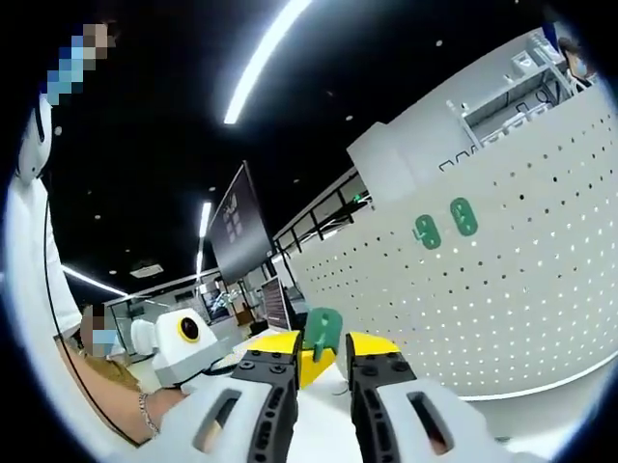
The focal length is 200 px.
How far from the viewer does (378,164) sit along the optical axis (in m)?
2.692

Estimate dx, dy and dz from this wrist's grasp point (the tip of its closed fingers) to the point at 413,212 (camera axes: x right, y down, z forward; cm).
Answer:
(10.7, -8.7, 11.3)

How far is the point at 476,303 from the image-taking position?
19.3cm

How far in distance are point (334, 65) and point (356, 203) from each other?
8.638ft

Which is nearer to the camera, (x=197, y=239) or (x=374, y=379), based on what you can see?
(x=374, y=379)

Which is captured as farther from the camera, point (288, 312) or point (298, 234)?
point (298, 234)

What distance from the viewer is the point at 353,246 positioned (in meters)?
0.331

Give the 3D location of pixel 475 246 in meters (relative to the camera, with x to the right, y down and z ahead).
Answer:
(0.179, 0.011, 0.187)

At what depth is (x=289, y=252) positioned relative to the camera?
5.638 meters

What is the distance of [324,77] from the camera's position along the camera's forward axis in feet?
5.502

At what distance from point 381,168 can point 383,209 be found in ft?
8.769

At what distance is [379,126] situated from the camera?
100.01 inches

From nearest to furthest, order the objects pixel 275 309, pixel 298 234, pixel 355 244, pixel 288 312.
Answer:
pixel 355 244 → pixel 288 312 → pixel 275 309 → pixel 298 234

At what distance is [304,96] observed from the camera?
188.4 centimetres

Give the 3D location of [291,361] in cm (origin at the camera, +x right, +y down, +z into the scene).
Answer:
(-1.2, 5.1, 7.3)

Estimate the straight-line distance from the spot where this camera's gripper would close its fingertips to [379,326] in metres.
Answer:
0.240

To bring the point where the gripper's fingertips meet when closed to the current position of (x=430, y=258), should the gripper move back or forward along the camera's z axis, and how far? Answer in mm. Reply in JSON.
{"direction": "forward", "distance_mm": 109}

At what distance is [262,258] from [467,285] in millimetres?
601

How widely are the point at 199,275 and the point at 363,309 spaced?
19.369 feet

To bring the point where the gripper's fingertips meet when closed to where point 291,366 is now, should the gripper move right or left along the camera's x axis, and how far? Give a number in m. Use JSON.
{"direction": "left", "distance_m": 0.023}

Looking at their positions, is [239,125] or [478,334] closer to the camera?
[478,334]

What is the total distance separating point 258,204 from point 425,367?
0.638 metres

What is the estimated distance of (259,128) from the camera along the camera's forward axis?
6.948ft

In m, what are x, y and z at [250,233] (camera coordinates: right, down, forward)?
(-0.250, -0.012, 0.699)

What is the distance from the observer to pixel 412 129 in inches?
90.78

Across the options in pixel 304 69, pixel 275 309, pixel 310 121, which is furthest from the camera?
pixel 310 121

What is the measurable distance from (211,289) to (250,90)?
499.8cm
